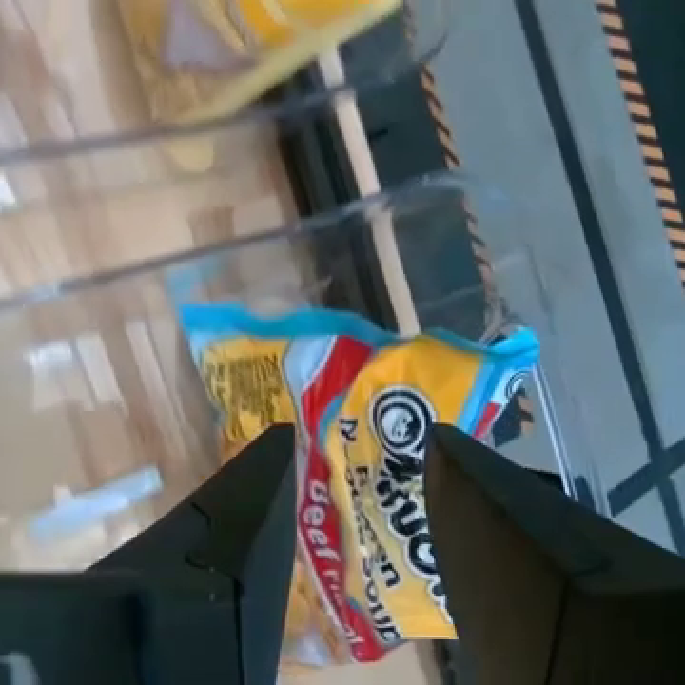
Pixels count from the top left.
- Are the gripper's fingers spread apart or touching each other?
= Spread apart
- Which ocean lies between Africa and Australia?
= The Indian Ocean lies between Africa and Australia.
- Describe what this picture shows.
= Two dark gripper fingers are around a colourful plastic food packet above a clear container, with another yellow packet partly visible at the top.
- Relative to my fingertips, how far to the side is the blue-yellow packet at (250, 381)? Report lengths in inches. Use signs: + is left.
= 1.1
- How far forward is the blue-yellow packet at (250, 381), measured from the fingertips along where the gripper points? Report lengths in inches.
= 3.5
